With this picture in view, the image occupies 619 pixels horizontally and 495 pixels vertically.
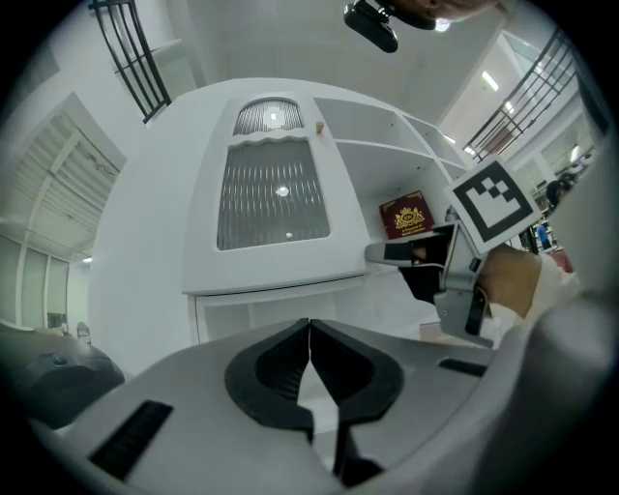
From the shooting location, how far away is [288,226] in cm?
22.8

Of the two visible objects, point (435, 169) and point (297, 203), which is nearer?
point (297, 203)

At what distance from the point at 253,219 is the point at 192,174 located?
64.5cm

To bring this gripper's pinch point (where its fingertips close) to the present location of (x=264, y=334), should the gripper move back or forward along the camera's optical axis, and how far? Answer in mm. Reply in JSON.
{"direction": "back", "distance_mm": 31}

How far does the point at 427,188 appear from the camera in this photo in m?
0.429

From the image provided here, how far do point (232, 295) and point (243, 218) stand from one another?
0.406 feet

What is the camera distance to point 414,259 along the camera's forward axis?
132 mm

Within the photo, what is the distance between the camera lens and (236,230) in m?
0.220

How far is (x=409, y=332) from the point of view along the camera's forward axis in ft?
1.397

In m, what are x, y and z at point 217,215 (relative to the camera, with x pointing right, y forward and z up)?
(-0.156, 0.221, 0.054)

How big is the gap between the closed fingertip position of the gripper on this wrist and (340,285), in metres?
0.114

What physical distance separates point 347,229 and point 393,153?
35.2cm

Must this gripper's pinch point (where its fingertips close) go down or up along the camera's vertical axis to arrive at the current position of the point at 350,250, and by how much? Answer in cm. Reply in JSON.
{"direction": "up", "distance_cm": 4.8}

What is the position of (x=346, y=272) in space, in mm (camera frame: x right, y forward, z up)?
(54, 204, -36)

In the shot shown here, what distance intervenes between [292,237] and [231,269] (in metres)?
0.101

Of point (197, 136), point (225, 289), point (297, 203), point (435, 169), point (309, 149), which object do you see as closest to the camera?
point (225, 289)

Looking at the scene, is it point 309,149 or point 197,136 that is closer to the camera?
point 309,149

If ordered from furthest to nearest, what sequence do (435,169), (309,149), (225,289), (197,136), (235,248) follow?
(197,136)
(435,169)
(309,149)
(235,248)
(225,289)

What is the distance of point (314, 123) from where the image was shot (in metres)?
0.311

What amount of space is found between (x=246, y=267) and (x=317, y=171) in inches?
8.35

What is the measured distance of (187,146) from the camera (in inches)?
24.34

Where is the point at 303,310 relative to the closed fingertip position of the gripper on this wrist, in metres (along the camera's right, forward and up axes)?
(-0.026, 0.306, -0.138)

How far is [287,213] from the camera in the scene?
235 millimetres

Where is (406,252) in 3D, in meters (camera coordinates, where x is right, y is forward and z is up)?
(0.103, 0.137, -0.006)

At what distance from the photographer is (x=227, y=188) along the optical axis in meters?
0.243

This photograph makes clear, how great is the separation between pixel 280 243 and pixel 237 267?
72 mm

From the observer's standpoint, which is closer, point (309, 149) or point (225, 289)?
point (225, 289)
